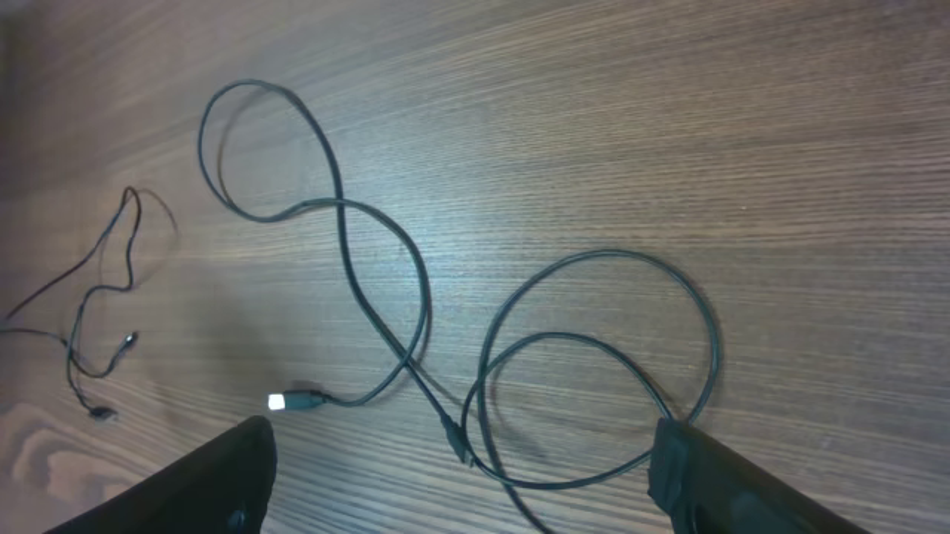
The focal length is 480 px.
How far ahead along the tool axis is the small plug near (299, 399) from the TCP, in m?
0.225 metres
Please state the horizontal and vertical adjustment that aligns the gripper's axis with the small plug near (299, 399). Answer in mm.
135 millimetres to the left, 179 millimetres down
